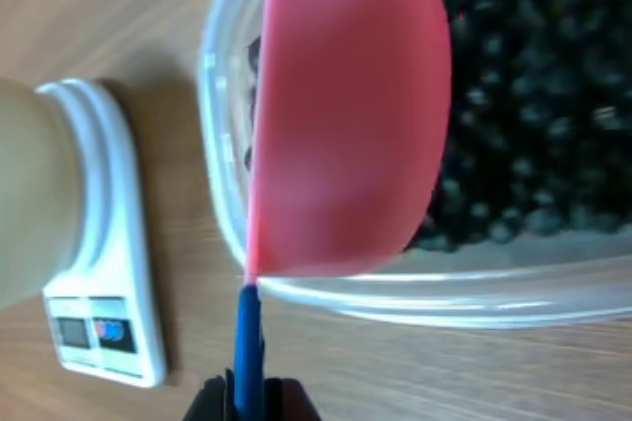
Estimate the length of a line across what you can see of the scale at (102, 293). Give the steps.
Actual size ≈ 20.9 cm
Edges: (68, 81), (111, 378)
Size in the image = √((111 - 68)² + (378 - 81)²) = 300 px
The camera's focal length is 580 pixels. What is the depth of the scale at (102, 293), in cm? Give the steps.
Depth = focal length · actual size / size in the image = 580 · 20.9 / 300 = 40.4 cm
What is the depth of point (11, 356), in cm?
64.4
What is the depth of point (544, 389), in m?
0.192
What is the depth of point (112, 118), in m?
0.380
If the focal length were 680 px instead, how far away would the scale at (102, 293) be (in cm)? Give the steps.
Depth = focal length · actual size / size in the image = 680 · 20.9 / 300 = 47.4 cm
